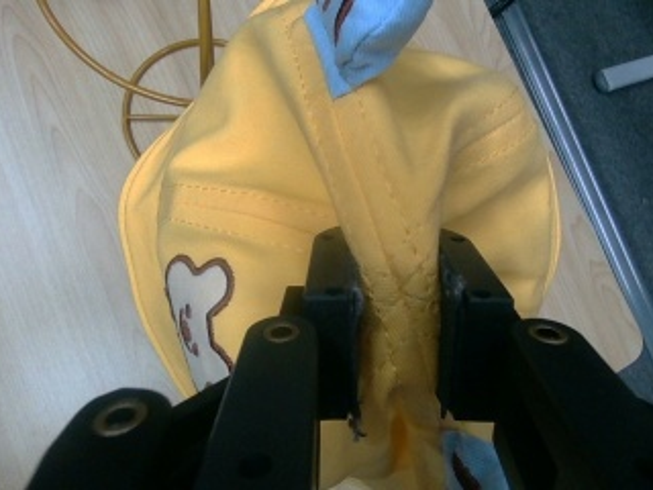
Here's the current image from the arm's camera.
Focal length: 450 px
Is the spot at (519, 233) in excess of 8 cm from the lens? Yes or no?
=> Yes
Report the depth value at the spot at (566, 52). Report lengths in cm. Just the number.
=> 130.2
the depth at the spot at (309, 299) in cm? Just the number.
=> 7.7
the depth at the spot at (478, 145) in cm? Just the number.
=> 13.2
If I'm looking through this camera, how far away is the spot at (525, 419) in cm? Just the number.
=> 6.9
